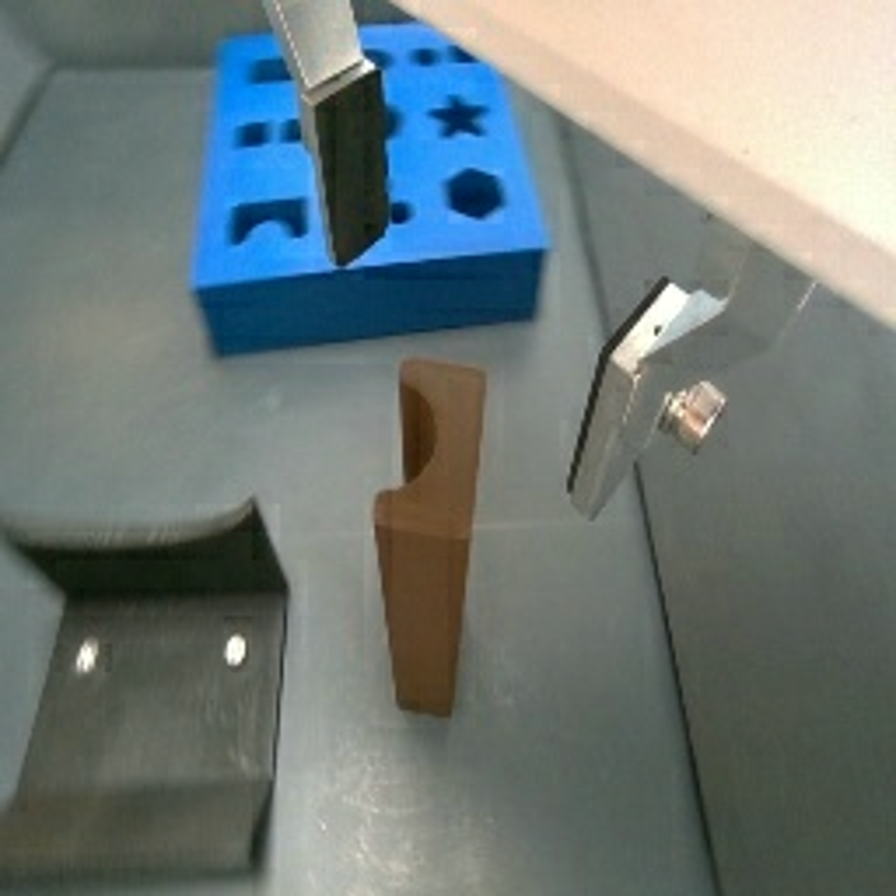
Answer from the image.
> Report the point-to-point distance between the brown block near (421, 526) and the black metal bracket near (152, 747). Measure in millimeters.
195 mm
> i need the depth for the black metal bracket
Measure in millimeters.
262 mm
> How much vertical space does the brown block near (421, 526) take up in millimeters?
150 mm
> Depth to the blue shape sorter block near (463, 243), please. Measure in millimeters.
354 mm
